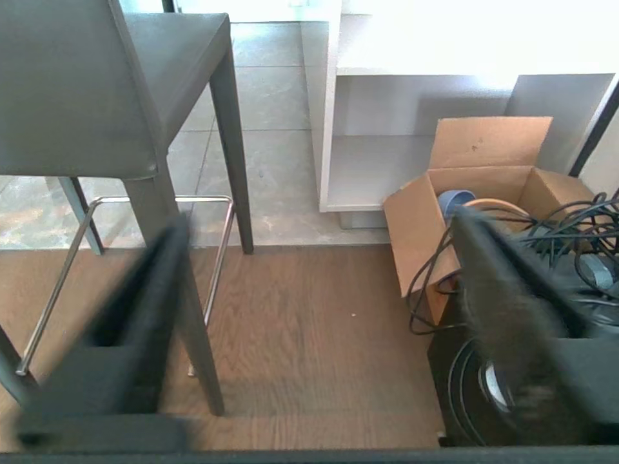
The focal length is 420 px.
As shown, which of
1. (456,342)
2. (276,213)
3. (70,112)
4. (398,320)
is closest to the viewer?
(70,112)

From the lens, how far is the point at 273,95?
1.66 meters

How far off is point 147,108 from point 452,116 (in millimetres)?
1018

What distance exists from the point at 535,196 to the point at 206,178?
2.887 ft

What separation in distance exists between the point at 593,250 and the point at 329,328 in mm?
491

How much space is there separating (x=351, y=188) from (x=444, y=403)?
523 millimetres

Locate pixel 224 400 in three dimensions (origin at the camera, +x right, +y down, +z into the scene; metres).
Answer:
(-0.160, 0.315, 0.760)

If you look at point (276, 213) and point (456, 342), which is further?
point (276, 213)

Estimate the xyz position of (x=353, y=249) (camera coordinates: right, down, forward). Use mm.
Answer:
(108, 45, 1045)

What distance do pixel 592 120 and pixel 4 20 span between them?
98.4cm

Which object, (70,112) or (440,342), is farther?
(440,342)

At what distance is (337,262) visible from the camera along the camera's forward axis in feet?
3.32

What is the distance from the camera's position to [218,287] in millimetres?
947

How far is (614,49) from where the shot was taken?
0.80 m

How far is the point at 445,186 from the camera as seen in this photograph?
0.95 meters

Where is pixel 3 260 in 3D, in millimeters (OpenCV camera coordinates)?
(-768, 70, 994)

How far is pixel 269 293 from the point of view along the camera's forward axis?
3.077ft

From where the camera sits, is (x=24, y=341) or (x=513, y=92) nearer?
(x=24, y=341)

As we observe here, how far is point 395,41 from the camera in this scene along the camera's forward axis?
0.85m

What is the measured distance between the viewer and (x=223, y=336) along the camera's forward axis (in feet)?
2.81

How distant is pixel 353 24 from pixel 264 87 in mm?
840

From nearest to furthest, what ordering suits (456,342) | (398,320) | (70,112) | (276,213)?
(70,112)
(456,342)
(398,320)
(276,213)

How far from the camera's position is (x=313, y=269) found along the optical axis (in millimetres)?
992
